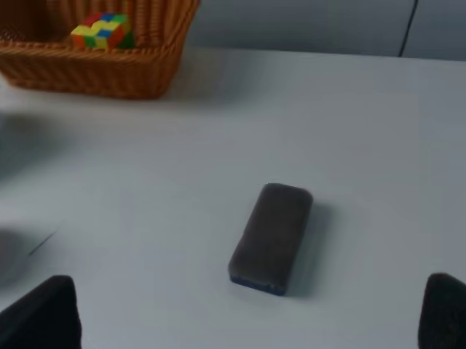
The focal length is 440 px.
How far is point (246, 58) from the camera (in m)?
0.63
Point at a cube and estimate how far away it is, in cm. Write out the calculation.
Position in the image: (105, 30)
Edges: (73, 31), (131, 31)
Size in the image = 131 - 73 = 58 px
Physical size ~ 8.1 cm
Depth = focal length * physical size / size in the image = 440 * 8.1 / 58 = 61.4 cm
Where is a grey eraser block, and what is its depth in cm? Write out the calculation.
Position in the image: (261, 263)
Edges: (245, 228), (299, 245)
Size in the image = sqrt((299 - 245)**2 + (245 - 228)**2) = 57 px
Physical size ~ 5.1 cm
Depth = focal length * physical size / size in the image = 440 * 5.1 / 57 = 39.4 cm
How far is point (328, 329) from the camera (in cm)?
37.1
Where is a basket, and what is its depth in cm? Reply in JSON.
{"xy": [39, 59], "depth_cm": 53.2}
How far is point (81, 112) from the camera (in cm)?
57.4
